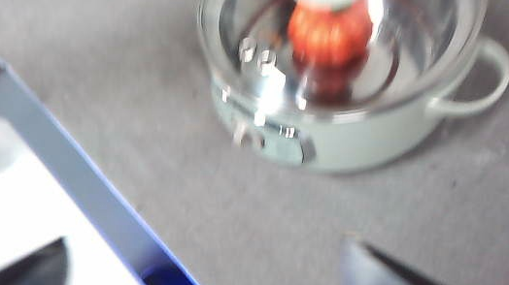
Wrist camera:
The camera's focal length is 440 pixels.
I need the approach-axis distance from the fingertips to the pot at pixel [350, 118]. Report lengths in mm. About 214 mm along the axis.
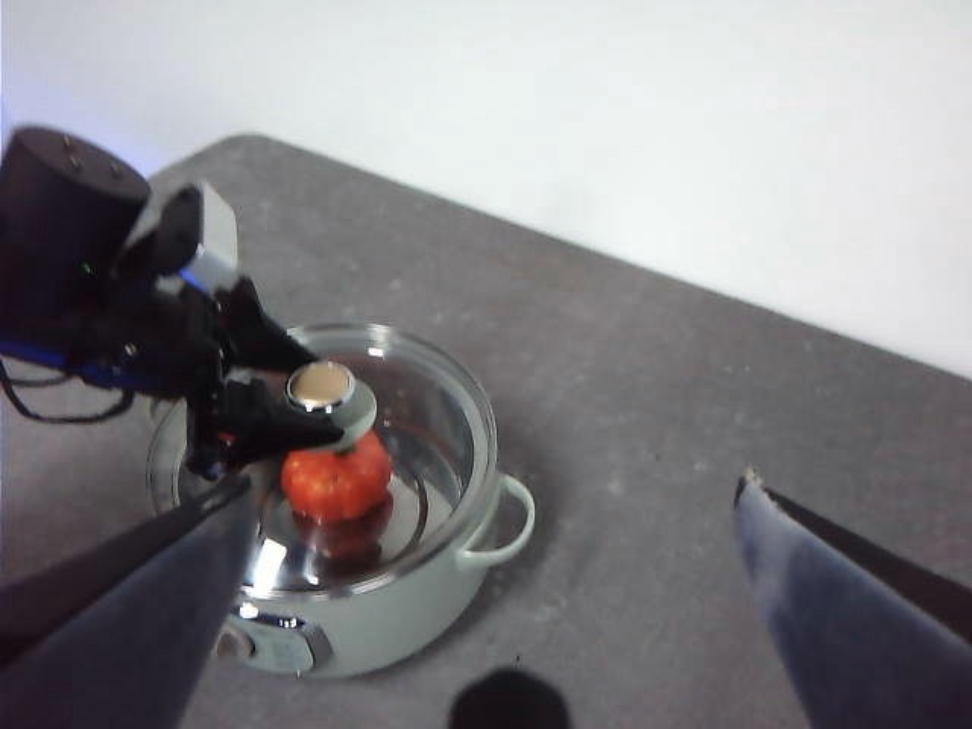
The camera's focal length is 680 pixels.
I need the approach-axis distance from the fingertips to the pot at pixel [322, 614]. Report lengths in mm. About 213 mm along the axis.
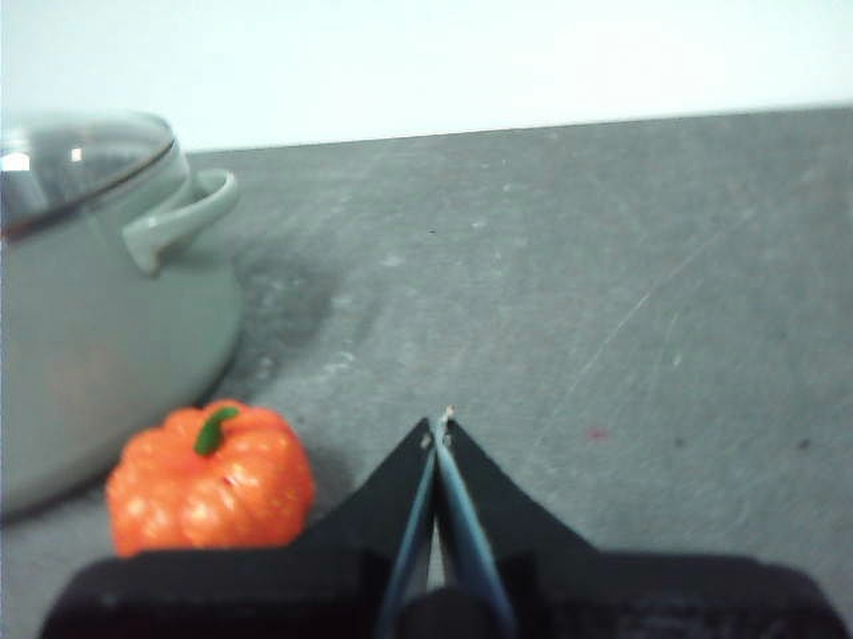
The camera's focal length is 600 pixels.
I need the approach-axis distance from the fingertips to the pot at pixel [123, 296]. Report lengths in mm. About 151 mm along the axis.
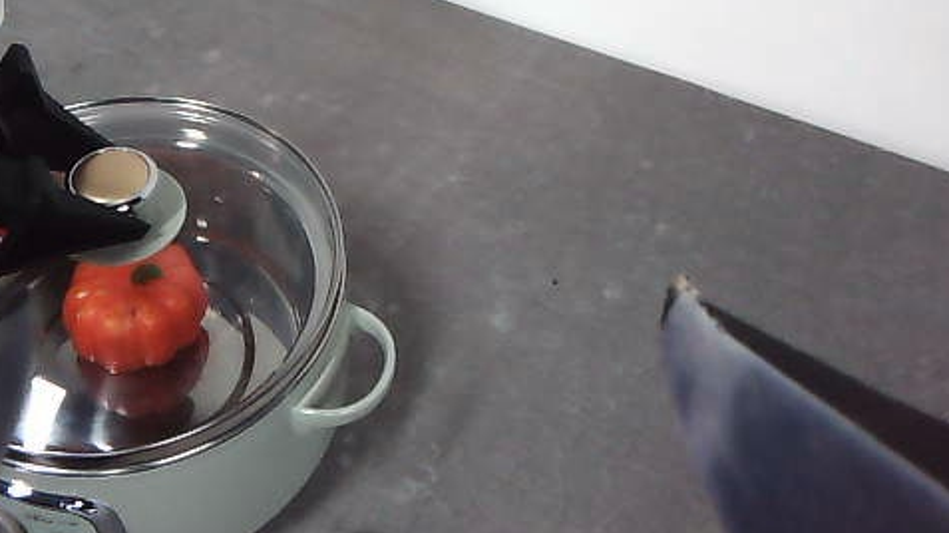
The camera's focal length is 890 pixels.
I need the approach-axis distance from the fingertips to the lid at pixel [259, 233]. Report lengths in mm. About 387 mm along the axis.
